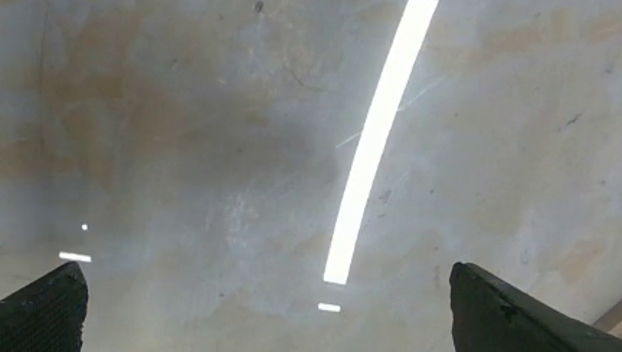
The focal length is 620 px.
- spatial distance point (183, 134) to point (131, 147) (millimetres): 14
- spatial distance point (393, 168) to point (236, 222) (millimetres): 52
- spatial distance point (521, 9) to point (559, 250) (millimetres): 96
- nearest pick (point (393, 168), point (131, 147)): point (131, 147)
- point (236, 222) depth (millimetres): 178
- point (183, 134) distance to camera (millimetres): 162
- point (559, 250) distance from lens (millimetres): 241
